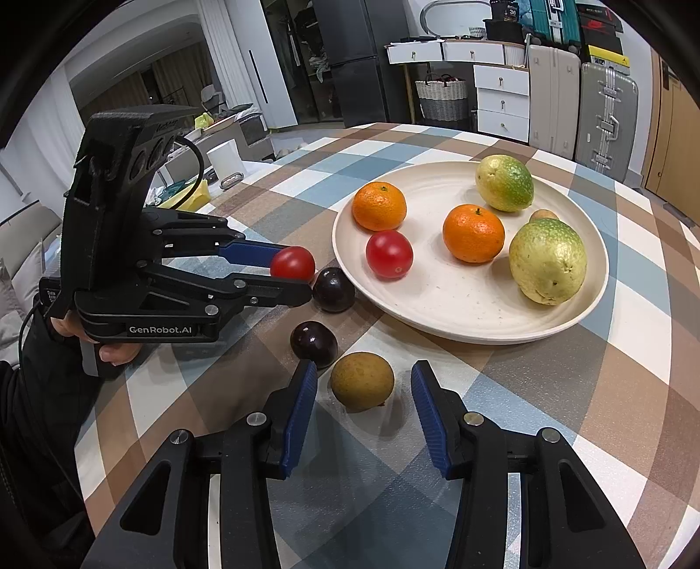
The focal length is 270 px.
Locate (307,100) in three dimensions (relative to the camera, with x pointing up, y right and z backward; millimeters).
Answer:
(2206, -605, -2275)

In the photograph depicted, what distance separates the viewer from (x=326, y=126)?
7.802ft

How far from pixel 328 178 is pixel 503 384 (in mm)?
311

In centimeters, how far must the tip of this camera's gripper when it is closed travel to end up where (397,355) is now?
2.8

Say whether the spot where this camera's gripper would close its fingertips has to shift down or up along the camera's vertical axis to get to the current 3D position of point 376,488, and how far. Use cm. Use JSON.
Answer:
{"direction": "down", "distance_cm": 5.1}

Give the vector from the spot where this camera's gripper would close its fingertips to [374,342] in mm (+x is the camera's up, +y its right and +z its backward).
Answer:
(13, 6, -28)

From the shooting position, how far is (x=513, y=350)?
13.4 centimetres

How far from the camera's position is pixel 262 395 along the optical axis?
0.147 metres

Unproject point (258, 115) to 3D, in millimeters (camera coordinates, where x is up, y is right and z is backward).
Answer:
(1359, -758, -1491)

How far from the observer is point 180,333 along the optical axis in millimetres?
125

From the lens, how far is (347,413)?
13.2cm

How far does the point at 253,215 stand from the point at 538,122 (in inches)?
69.72

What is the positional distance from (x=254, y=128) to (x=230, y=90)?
2.191 meters

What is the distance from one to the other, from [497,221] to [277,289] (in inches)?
5.99

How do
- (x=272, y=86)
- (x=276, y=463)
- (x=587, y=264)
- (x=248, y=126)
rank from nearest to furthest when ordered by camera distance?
(x=276, y=463)
(x=587, y=264)
(x=248, y=126)
(x=272, y=86)

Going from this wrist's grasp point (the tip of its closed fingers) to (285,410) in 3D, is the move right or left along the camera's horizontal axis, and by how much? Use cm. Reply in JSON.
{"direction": "left", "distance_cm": 2.7}

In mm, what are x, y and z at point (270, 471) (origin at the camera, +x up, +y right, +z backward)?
(-48, -26, -63)

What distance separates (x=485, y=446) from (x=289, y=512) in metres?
0.104

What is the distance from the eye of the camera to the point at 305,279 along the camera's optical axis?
18.8 cm

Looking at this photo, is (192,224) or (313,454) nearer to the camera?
(313,454)

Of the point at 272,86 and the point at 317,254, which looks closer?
the point at 317,254

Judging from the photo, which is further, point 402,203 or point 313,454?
point 402,203

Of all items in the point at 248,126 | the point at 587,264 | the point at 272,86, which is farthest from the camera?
the point at 272,86

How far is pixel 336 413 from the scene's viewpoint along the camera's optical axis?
5.23 inches

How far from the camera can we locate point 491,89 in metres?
1.158

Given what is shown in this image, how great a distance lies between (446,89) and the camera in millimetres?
1339

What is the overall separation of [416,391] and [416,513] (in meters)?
0.060
